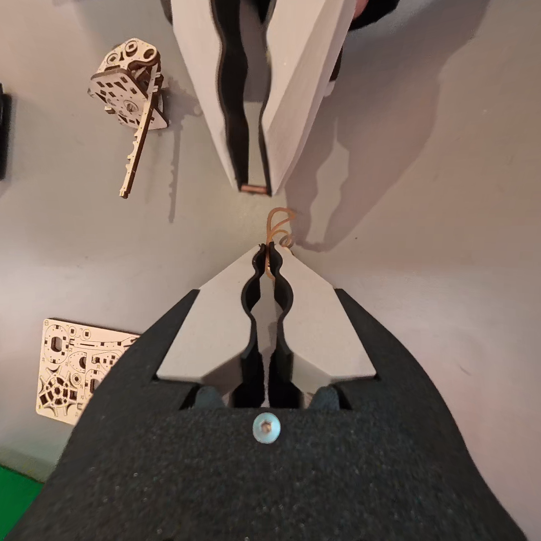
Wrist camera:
Let me know the depth of the partly built wooden model located at x=128, y=88. Answer in a sentence. Answer: The partly built wooden model located at x=128, y=88 is at a depth of 6.2 inches.
Estimate the distance from the camera to the spot at pixel x=465, y=65. Answer in a sentence. Answer: The distance from the camera to the spot at pixel x=465, y=65 is 5.5 inches.
What's the camera depth reading for the spot at pixel x=164, y=261? Answer in a sentence. Answer: Along the camera's viewing axis, the spot at pixel x=164, y=261 is 7.5 inches out.
How far from the partly built wooden model located at x=128, y=88 is the long toothed bar located at x=137, y=152? Answer in a sentence. Answer: Measured point to point, the long toothed bar located at x=137, y=152 and the partly built wooden model located at x=128, y=88 are 1.7 inches apart.
how far away is the spot at pixel x=430, y=88 from the camera in this shot
Answer in a sentence. Answer: The spot at pixel x=430, y=88 is at a depth of 5.7 inches.
Any idea how far the spot at pixel x=465, y=65 is from the spot at pixel x=164, y=261? Answer in a sentence. Answer: distance from the spot at pixel x=465, y=65 to the spot at pixel x=164, y=261 is roughly 9.7 inches
Determine whether the long toothed bar located at x=137, y=152 is positioned farther from the camera than the spot at pixel x=212, y=321. (Y/N) Answer: Y
Which is further into the scene, the spot at pixel x=295, y=339 or the spot at pixel x=134, y=55? Answer in a sentence. Answer: Looking at the spot at pixel x=295, y=339 and the spot at pixel x=134, y=55, the one further back is the spot at pixel x=134, y=55.
